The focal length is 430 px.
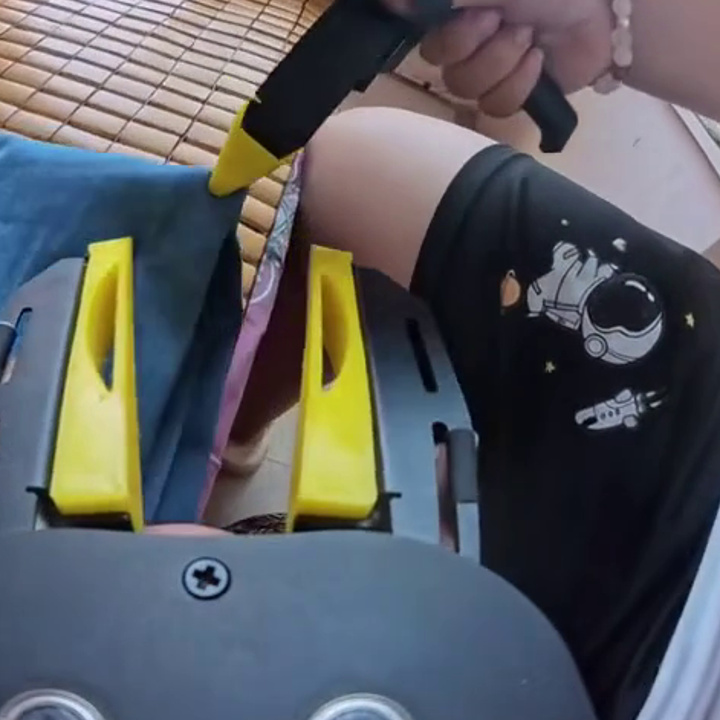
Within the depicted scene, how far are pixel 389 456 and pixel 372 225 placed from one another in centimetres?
18.3

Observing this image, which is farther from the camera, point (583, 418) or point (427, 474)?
point (583, 418)

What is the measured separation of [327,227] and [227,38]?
0.24m

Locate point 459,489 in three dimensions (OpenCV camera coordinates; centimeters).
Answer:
(1.9, 2.4, 7.9)

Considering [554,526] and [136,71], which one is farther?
[136,71]

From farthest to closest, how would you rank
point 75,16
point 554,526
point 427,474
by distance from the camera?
point 75,16
point 554,526
point 427,474

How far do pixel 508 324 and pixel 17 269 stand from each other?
233 millimetres

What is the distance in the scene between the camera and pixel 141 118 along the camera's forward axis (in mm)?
241

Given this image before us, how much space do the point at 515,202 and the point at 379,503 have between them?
0.612ft

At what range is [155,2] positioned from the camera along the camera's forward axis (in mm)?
293

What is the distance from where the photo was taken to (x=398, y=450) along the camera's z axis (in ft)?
0.26

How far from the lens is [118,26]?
0.26m

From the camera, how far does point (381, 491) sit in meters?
0.07

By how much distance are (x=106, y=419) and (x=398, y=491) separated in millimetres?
51

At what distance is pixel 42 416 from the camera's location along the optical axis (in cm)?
6.2

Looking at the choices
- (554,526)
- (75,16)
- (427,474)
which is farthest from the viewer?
(75,16)

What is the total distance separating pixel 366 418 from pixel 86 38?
391 mm

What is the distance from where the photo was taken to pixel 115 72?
9.59 inches

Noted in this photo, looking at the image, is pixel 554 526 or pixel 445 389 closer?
pixel 445 389

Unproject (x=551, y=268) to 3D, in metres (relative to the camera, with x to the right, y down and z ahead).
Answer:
(0.090, -0.037, 0.193)

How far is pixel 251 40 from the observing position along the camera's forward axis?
32.8 cm

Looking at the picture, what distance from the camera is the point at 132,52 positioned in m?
0.26

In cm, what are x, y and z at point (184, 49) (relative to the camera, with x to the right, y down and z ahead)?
(-14.1, -26.7, 28.4)
